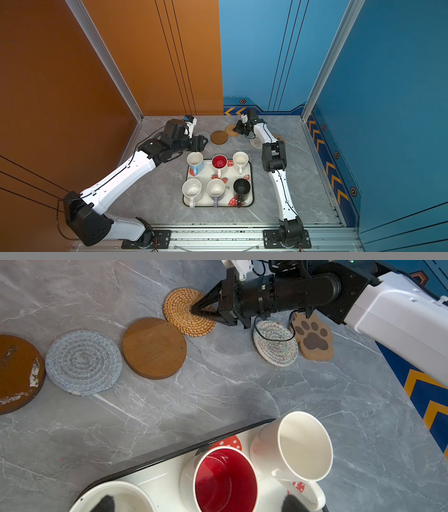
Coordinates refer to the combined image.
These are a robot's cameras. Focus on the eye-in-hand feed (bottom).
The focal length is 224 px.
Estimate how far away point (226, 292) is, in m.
0.360
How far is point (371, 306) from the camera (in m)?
0.254
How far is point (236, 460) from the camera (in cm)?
29.8
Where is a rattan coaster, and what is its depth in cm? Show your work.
Location: (178, 302)
Endpoints: (176, 288), (198, 336)
Span in the image = √((198 - 176)² + (336 - 288)²) = 53 px
Physical span ≈ 10.6 cm
Depth = focal length × physical span / span in the image = 224 × 10.6 / 53 = 44.8 cm
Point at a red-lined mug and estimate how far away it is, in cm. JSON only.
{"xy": [226, 486], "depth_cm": 33.0}
